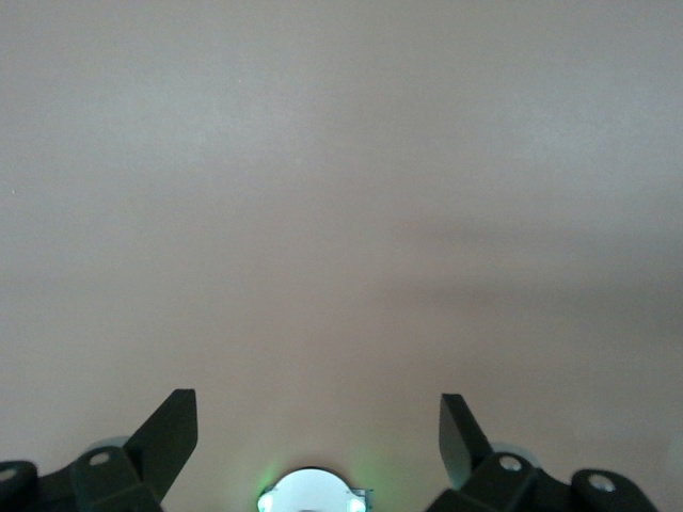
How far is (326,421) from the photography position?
27.93 inches

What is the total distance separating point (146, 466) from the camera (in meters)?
0.12

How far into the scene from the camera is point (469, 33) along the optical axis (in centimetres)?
57.3

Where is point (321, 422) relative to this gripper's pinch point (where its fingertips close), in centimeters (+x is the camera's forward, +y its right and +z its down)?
(54.6, -2.9, 21.7)

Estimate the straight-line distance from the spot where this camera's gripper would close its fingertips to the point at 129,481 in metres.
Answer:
0.08

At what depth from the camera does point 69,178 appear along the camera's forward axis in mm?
620

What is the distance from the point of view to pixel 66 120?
23.66 inches

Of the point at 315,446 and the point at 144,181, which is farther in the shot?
the point at 315,446

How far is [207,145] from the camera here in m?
0.61

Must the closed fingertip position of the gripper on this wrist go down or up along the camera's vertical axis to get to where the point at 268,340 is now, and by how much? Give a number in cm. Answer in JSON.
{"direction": "down", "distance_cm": 6.9}

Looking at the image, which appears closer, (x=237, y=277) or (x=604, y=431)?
(x=237, y=277)

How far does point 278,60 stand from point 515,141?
36.3 cm

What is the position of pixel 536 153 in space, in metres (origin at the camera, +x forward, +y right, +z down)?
(0.609, 0.283, -0.159)

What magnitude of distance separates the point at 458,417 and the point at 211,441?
2.295 ft

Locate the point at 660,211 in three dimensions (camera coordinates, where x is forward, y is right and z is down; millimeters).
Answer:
(627, 483, -75)

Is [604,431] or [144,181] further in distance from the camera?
[604,431]

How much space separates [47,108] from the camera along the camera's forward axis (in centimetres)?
59.8

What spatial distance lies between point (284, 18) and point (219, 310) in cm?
44.4

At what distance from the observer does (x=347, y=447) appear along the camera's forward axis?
0.72 meters

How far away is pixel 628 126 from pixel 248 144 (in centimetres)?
55.8

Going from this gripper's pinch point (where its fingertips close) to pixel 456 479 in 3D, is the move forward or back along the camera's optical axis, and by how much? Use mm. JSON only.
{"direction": "back", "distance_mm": 36}

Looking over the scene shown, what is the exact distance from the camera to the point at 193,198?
24.64 inches

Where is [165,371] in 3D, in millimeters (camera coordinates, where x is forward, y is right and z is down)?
(690, -300, 186)

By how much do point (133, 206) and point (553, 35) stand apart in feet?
2.16

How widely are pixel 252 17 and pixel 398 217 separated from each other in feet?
1.14
